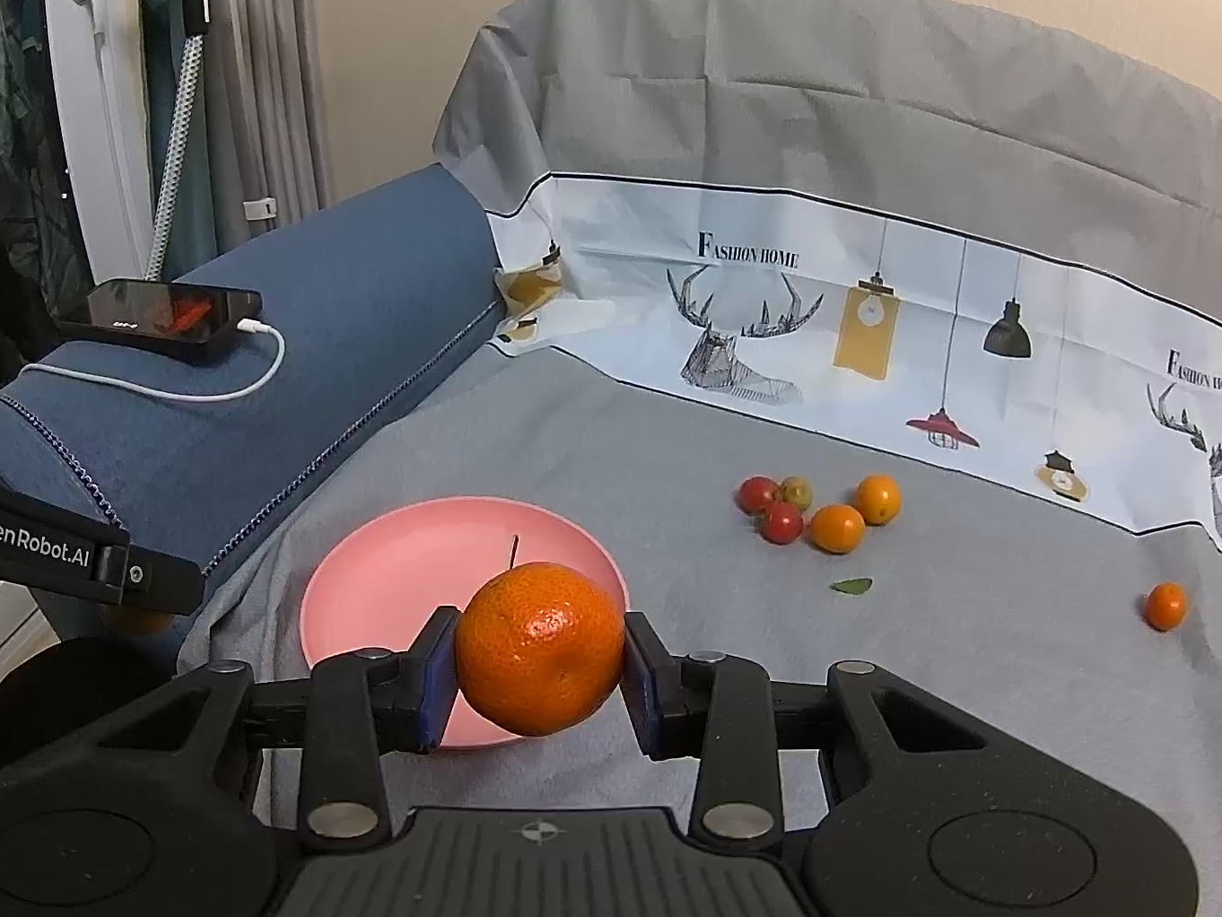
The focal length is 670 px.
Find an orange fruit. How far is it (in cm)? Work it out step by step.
Position in the image: (540, 634)
Endpoints: (484, 717), (591, 583)
Span in the image = √((591 - 484)² + (717 - 583)²) = 171 px
Real span ≈ 3.4 cm
Depth = focal length · real span / span in the image = 670 · 3.4 / 171 = 13.3 cm
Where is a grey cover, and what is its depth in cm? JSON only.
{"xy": [974, 120], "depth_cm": 54.1}
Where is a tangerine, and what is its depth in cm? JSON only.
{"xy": [879, 496], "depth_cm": 47.2}
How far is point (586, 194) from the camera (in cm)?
72.3
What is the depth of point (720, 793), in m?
0.063
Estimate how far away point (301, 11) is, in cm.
88.2
